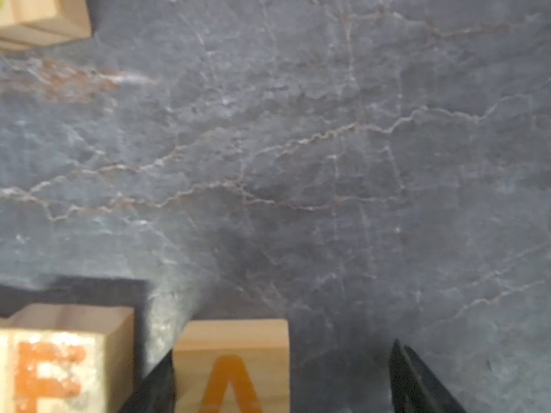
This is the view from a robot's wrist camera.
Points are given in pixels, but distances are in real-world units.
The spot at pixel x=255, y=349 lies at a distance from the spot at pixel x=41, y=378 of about 5.5 centimetres.
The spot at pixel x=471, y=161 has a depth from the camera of 9.3 centimetres.
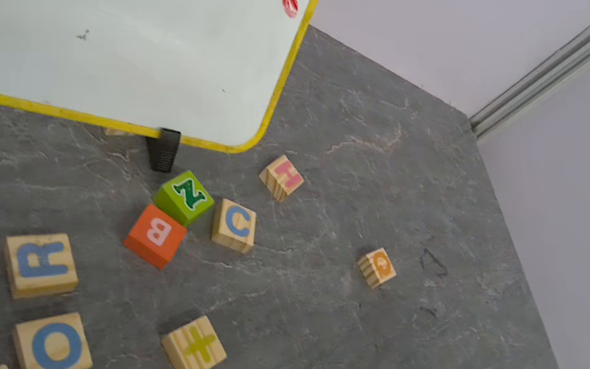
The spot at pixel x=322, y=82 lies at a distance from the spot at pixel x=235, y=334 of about 33.1 centimetres.
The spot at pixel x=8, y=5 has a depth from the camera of 26.6 centimetres.
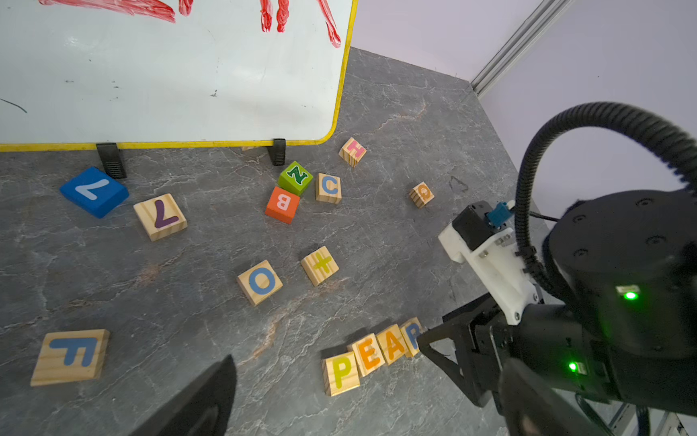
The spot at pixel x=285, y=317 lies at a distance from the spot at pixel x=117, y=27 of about 26.0 centimetres.
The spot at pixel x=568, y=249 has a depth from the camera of 12.6 centimetres.
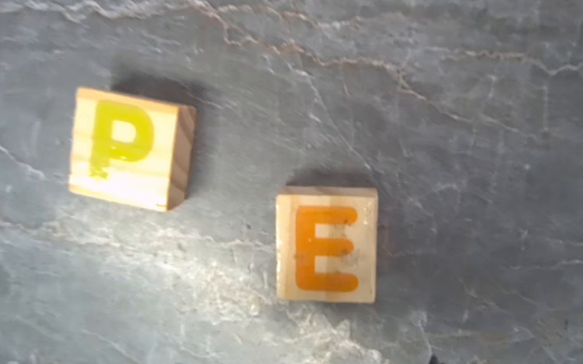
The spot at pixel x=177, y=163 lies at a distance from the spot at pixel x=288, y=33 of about 4.9 centimetres.
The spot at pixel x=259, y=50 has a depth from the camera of 12.1 centimetres.
